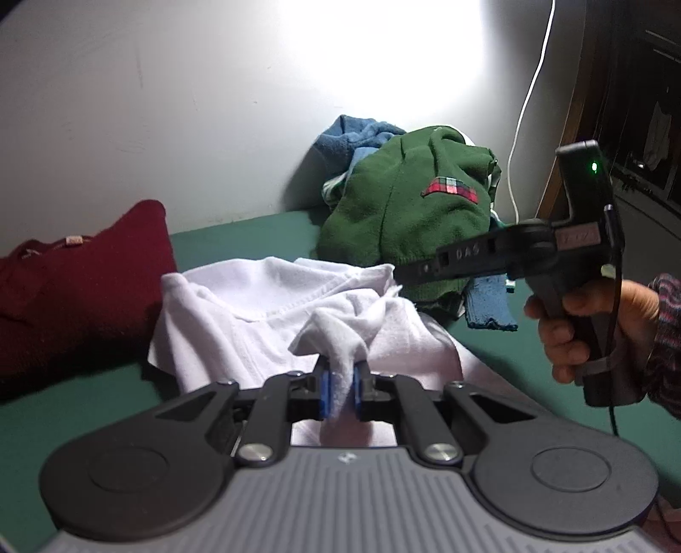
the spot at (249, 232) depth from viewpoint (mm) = 434
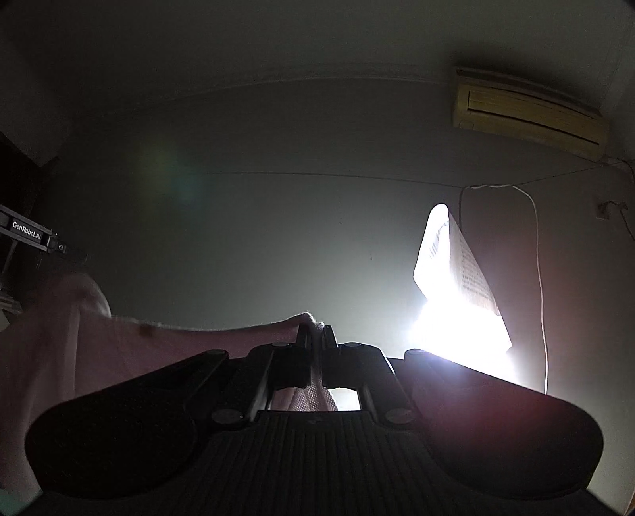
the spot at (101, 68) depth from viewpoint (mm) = 1134
